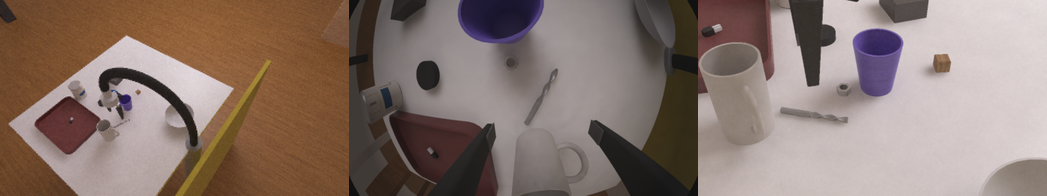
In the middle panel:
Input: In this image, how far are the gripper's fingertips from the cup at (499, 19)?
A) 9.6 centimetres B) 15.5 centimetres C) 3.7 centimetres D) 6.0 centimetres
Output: B) 15.5 centimetres
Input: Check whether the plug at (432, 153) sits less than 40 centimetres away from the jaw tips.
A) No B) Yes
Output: B) Yes
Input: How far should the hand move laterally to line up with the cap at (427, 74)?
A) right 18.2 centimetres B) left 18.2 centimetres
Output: B) left 18.2 centimetres
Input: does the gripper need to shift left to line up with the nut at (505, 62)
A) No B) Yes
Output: B) Yes
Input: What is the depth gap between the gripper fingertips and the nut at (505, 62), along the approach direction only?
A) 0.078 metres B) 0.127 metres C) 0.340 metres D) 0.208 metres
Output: A) 0.078 metres
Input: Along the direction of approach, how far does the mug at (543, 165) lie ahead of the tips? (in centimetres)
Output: 0.8 centimetres.
